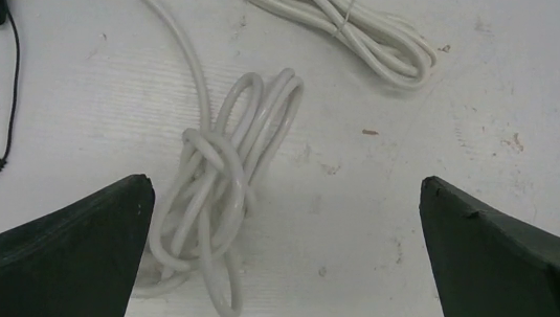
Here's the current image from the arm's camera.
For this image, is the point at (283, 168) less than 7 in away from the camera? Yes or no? no
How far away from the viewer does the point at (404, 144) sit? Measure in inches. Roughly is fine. It's 14 in away.
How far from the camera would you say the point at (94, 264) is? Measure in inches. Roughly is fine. I'd say 4 in.
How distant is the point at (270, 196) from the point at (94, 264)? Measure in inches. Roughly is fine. Looks like 9 in.
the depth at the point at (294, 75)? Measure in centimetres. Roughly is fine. Around 31 cm.
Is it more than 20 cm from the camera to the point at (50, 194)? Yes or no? yes
